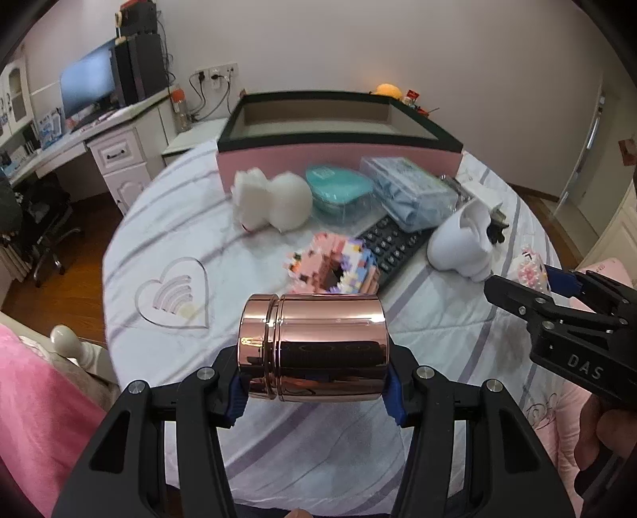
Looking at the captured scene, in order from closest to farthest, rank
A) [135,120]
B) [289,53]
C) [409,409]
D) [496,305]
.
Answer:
[409,409]
[496,305]
[135,120]
[289,53]

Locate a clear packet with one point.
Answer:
(410, 191)

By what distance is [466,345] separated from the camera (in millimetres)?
140

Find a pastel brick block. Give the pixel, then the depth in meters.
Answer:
[335,267], 0.151 meters

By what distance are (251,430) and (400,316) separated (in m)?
0.118

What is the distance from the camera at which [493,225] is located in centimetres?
20.0

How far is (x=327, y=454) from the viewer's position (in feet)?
0.332

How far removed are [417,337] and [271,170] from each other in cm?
20.2

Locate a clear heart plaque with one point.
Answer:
(175, 295)

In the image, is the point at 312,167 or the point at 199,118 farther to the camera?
the point at 199,118

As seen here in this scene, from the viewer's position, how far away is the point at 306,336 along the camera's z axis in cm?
8.4

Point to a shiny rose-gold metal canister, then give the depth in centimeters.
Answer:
(315, 347), 8.2 centimeters

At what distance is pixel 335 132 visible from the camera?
0.216 meters

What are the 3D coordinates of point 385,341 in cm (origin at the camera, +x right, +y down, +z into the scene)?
(2.6, 2.9, 8.3)

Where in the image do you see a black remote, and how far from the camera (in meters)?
(390, 247), 0.184 meters

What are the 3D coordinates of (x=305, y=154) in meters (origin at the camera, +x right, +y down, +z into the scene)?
(-0.007, -0.107, 0.227)

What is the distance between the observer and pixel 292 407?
0.118 m

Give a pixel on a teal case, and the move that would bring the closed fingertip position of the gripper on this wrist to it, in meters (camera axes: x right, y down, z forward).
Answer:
(339,191), offset (0.022, -0.094, 0.071)

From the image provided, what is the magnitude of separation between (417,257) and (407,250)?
1.9 cm

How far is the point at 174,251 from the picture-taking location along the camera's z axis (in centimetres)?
18.7

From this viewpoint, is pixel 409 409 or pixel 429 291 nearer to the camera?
pixel 409 409

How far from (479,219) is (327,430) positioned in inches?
7.72

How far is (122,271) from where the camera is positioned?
0.171m
